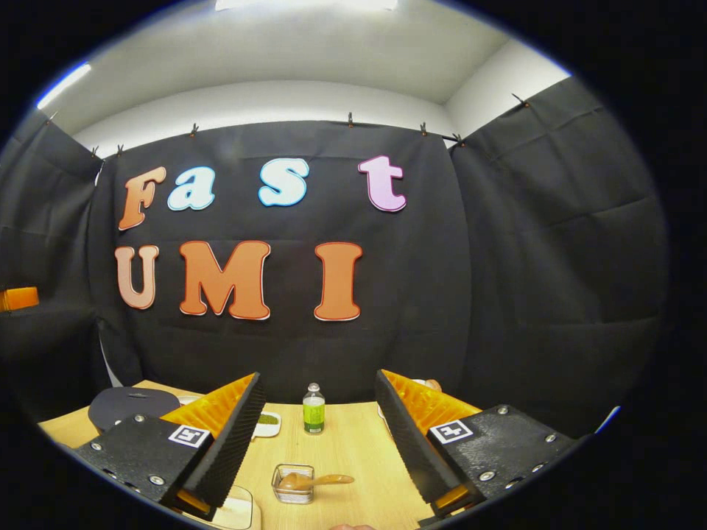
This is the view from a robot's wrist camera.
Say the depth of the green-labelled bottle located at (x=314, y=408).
0.518 m or so.
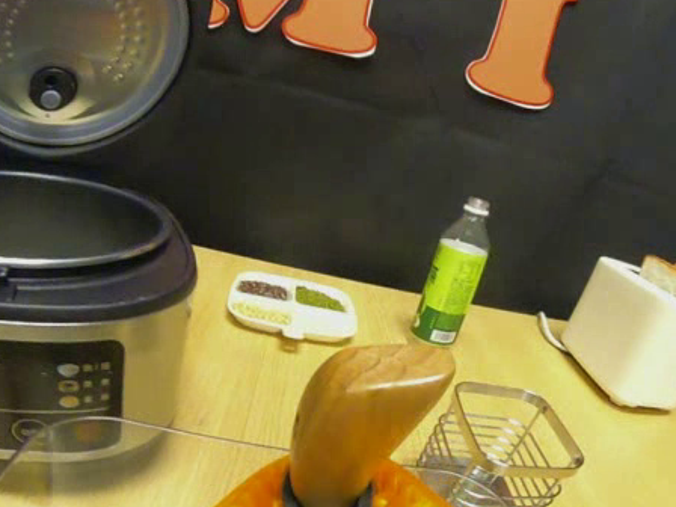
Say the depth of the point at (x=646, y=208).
0.758 m or so.
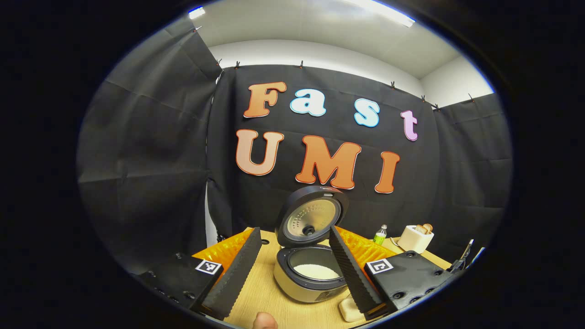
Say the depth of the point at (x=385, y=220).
0.790 m or so.
